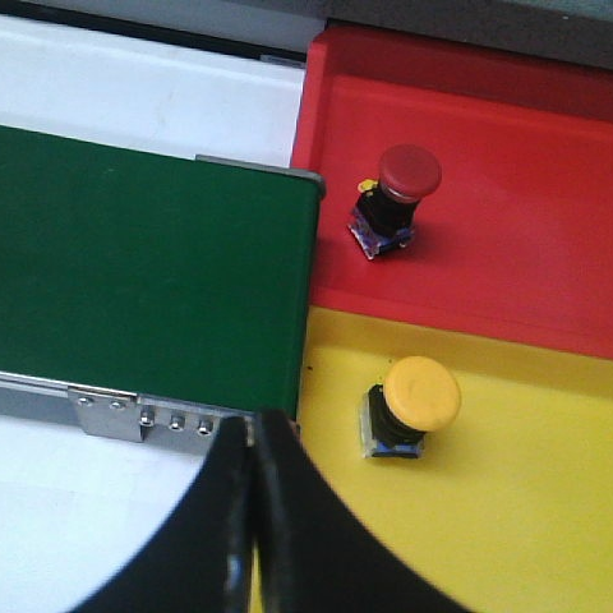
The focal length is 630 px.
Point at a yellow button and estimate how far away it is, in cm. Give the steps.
Location: (423, 396)
Edge pixels: (394, 365), (450, 421)
Apparent size = √((450 - 394)² + (421 - 365)²) = 79 px
Real size ≈ 3.7 cm
Distance = focal length × real size / apparent size = 630 × 3.7 / 79 = 29.5 cm
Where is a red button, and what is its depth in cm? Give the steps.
Location: (409, 166)
Edge pixels: (380, 161), (439, 180)
Apparent size = √((439 - 380)² + (180 - 161)²) = 62 px
Real size ≈ 3.6 cm
Distance = focal length × real size / apparent size = 630 × 3.6 / 62 = 36.6 cm
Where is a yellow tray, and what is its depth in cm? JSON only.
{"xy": [528, 507], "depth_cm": 35.7}
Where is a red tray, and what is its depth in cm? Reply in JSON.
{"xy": [534, 249], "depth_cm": 44.5}
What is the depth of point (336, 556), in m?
0.070
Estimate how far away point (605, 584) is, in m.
0.339
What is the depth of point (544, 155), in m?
0.492
